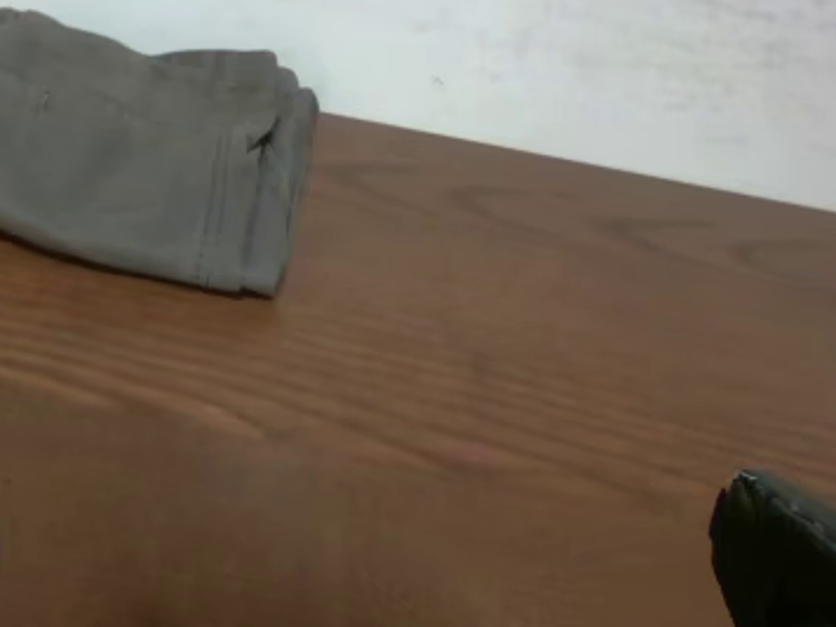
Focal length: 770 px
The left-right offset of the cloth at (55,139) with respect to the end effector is 17.1 cm to the left.
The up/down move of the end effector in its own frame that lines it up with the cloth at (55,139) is 6.4 cm down.
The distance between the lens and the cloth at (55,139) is 43.1 cm.
